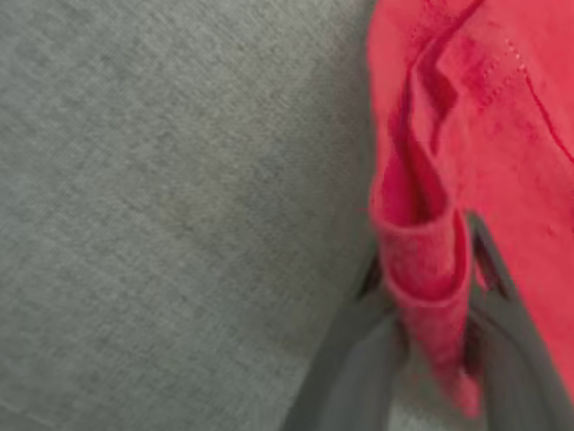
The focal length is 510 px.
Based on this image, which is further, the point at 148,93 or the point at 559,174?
the point at 559,174

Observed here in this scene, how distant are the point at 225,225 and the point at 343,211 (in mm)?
27

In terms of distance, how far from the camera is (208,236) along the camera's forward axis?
0.363ft

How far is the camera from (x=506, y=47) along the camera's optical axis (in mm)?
125

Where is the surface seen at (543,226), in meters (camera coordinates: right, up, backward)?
(0.071, -0.003, -0.130)

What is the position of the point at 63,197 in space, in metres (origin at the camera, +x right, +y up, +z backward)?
(-0.039, 0.003, -0.103)

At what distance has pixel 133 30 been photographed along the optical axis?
0.105 meters

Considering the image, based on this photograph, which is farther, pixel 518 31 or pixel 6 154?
pixel 518 31

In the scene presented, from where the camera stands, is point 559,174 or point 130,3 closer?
point 130,3

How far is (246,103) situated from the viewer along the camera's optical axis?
112 mm

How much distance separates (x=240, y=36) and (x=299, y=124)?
2.2 centimetres

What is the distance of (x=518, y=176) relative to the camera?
12.9cm

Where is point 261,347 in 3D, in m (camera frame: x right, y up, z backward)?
(-0.005, -0.029, -0.116)

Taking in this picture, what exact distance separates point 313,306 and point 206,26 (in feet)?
0.212

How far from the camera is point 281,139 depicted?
0.376 feet

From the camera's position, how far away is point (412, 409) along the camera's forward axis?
0.128 metres

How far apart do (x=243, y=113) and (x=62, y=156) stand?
0.034 meters

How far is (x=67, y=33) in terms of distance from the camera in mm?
102

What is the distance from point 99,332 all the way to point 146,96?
0.152 ft

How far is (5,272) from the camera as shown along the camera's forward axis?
103mm

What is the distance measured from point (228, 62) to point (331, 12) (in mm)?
29
